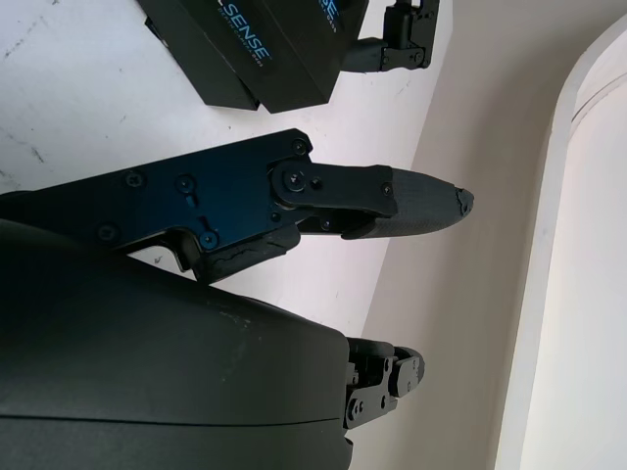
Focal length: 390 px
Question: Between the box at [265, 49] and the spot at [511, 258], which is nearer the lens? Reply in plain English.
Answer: The box at [265, 49] is closer to the camera.

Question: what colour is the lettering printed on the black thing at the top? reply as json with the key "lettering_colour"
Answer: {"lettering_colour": "blue"}

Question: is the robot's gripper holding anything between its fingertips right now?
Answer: no, there's nothing between the fingertips.

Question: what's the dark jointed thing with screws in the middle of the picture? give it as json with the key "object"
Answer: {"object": "robot gripper finger"}

